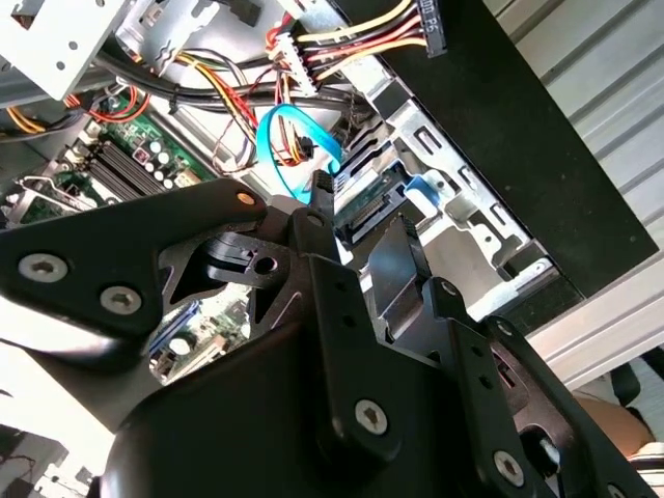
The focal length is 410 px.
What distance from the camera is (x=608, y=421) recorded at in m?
0.438

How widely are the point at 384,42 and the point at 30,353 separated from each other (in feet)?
0.424

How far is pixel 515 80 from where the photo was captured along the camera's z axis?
0.144 meters

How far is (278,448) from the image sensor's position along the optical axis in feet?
0.200

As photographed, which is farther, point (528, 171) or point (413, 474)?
point (528, 171)

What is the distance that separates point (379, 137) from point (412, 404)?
19.0 centimetres

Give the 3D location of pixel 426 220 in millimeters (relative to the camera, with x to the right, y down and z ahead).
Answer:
(45, -12, 192)

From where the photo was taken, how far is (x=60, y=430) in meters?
0.066

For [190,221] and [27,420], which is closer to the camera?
[27,420]

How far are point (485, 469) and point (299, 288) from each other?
50 millimetres

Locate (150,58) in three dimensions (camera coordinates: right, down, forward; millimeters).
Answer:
(-111, -116, 251)

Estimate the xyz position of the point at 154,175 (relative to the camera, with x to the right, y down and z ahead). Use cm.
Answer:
(-14.1, -5.7, 32.5)

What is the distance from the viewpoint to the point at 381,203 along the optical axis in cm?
19.1

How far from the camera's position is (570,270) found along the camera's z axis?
0.581 feet

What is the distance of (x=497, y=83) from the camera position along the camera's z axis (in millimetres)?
144

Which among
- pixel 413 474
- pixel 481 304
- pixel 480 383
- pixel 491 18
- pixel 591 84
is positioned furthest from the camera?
pixel 591 84

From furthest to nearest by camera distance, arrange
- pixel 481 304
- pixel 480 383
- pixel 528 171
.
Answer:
pixel 481 304, pixel 528 171, pixel 480 383

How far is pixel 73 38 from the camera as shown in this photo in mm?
154

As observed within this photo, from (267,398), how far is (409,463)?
26 millimetres

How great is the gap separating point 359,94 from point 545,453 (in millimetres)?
217

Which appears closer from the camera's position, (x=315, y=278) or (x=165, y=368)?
(x=315, y=278)

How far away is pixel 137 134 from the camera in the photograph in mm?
317

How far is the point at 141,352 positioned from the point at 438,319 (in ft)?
0.230
